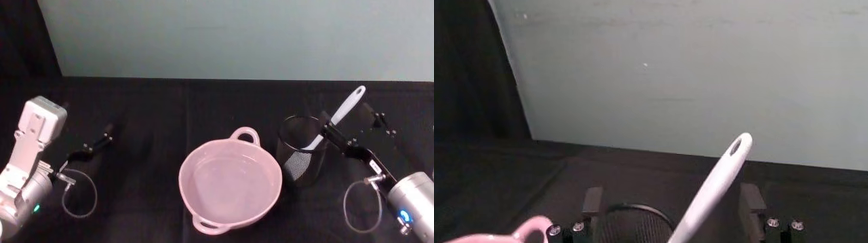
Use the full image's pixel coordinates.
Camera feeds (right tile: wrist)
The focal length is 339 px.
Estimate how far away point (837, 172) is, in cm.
40.8
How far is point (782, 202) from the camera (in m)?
0.377
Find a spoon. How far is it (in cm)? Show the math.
Location: (705, 201)
Edges: (695, 195), (714, 208)
Apparent size = √((714 - 695)² + (208 - 195)²) = 23 px
Real size ≈ 1.3 cm
Depth = focal length · real size / apparent size = 339 · 1.3 / 23 = 19.2 cm
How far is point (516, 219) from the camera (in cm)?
41.0
